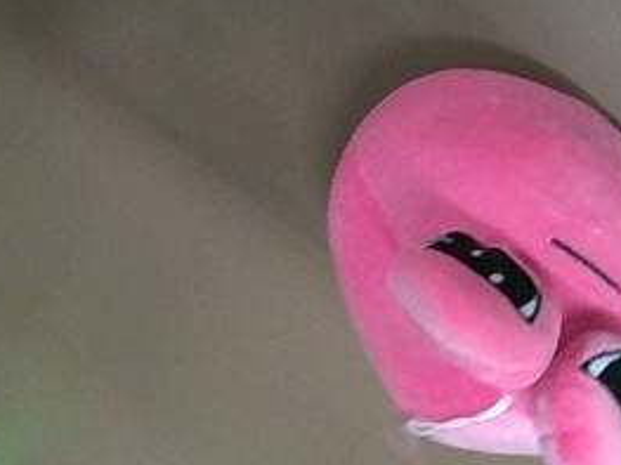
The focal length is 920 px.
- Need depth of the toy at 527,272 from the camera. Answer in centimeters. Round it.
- around 32 centimeters
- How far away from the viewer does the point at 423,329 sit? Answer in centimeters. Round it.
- around 29 centimeters
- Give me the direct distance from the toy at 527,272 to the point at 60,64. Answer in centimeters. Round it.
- around 33 centimeters
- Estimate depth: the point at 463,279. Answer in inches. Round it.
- around 12 inches
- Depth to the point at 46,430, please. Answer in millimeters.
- around 653 millimeters
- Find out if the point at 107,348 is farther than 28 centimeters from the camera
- yes
